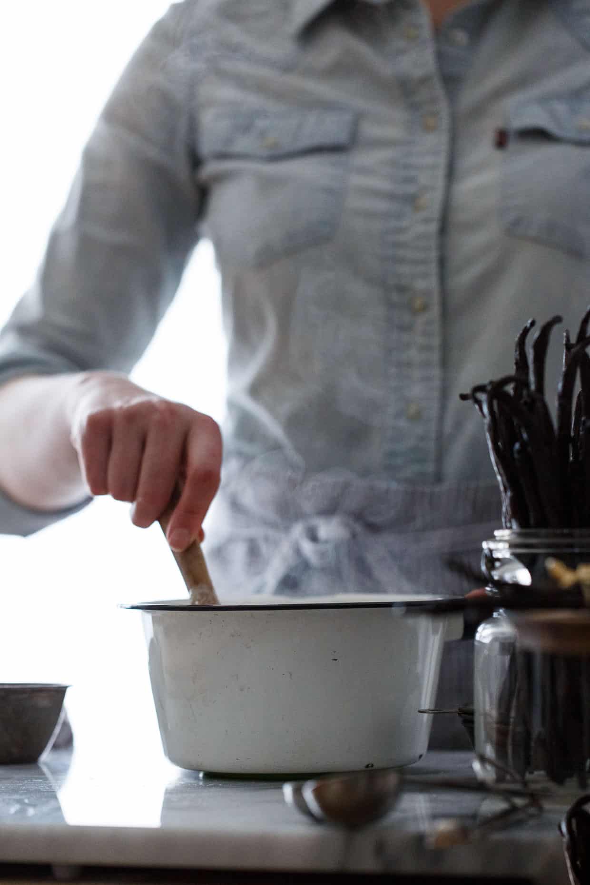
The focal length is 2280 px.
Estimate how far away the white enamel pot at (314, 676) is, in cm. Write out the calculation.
Edges: (144, 636), (462, 632)
True size across the line of sight ≈ 16.9 cm
Size in pixels = √((462 − 144)² + (636 − 632)²) = 318 px
Distance = focal length × true size ÷ size in pixels = 2280 × 16.9 ÷ 318 = 121.2 cm
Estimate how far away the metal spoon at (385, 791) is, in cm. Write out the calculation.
Edges: (297, 809), (523, 783)
True size across the line of sight ≈ 10.7 cm
Size in pixels = √((523 − 297)² + (809 − 783)²) = 227 px
Distance = focal length × true size ÷ size in pixels = 2280 × 10.7 ÷ 227 = 107.5 cm
